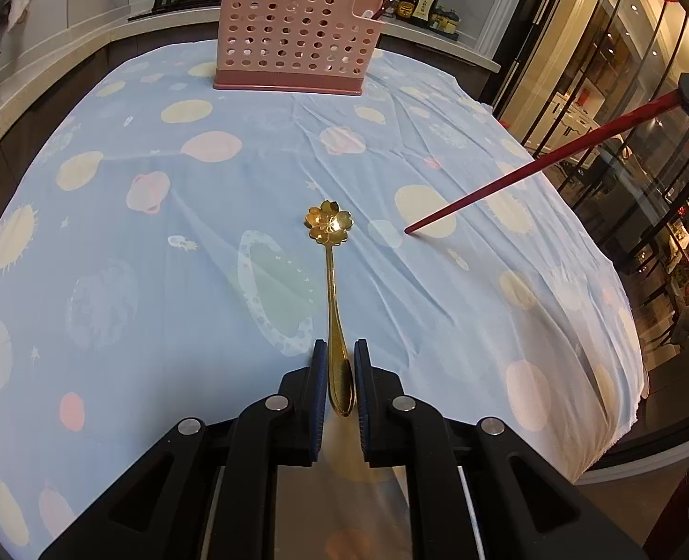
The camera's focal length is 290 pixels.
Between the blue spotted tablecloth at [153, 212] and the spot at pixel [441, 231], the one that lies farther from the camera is the spot at pixel [441, 231].
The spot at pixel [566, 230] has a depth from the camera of 27.2 cm.
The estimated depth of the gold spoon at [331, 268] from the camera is 15.8 cm.
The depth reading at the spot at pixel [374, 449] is 6.4 cm.
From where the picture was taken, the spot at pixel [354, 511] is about 9.4 cm away.
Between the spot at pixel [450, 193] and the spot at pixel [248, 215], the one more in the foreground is the spot at pixel [248, 215].
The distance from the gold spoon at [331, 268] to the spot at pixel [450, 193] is 13.9 cm.
